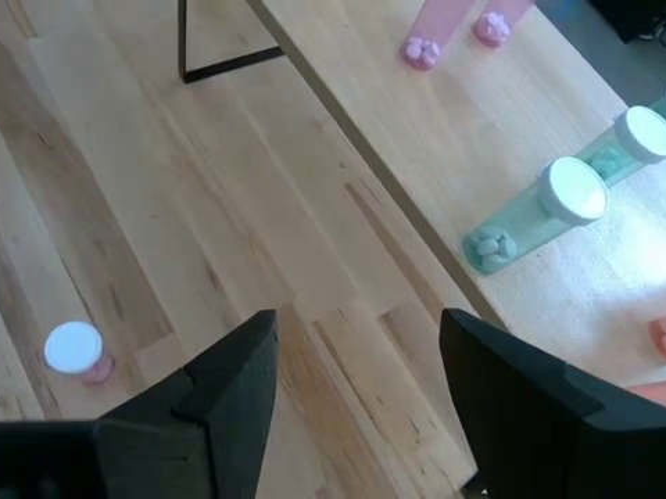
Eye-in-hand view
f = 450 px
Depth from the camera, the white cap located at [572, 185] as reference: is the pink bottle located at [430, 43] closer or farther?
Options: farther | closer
farther
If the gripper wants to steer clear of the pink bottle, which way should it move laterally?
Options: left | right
left
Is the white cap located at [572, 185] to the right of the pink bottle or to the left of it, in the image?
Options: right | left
right
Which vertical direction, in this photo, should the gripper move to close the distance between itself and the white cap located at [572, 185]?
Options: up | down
up
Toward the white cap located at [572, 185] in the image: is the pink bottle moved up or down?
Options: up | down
down
